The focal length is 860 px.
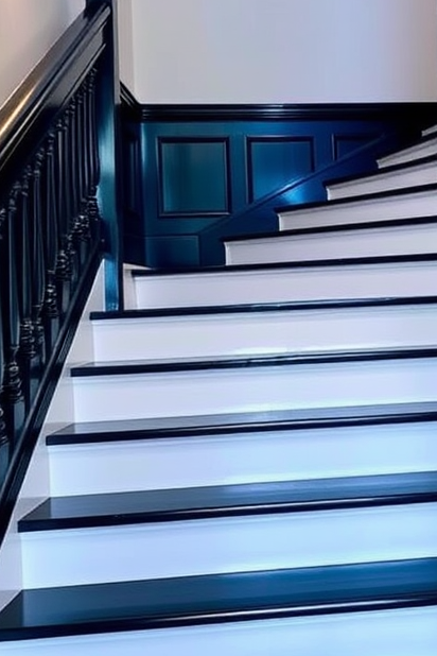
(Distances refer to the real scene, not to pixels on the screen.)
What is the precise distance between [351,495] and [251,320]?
0.67 m

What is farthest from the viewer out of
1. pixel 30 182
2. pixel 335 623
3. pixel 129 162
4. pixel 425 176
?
pixel 129 162

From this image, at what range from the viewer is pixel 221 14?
411 cm

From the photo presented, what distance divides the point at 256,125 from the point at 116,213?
167 centimetres

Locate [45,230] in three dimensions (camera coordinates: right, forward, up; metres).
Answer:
(-0.42, 2.17, 0.24)

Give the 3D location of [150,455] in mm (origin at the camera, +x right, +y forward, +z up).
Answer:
(-147, 1988, -283)

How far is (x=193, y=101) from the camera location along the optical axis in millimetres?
4127

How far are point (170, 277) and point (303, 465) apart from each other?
0.97 m

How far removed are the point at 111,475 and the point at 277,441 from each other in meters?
0.38

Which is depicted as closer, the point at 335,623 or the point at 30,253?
the point at 335,623

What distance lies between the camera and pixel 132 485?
200 centimetres

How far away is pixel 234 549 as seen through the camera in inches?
70.5

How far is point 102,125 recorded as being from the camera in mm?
2719

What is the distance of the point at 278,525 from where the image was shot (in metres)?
1.78

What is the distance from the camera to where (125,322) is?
2365 mm

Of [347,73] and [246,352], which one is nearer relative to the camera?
[246,352]

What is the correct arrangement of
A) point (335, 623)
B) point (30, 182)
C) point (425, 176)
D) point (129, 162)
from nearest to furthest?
point (335, 623) < point (30, 182) < point (425, 176) < point (129, 162)

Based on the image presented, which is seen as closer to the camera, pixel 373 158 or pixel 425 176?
pixel 425 176

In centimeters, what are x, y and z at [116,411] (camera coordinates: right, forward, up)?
(-25, 221, -20)

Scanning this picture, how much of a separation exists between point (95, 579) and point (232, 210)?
2.55m

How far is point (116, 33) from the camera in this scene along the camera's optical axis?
2.74 meters

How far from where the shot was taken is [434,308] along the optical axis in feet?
7.31

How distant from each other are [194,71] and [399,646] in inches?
125
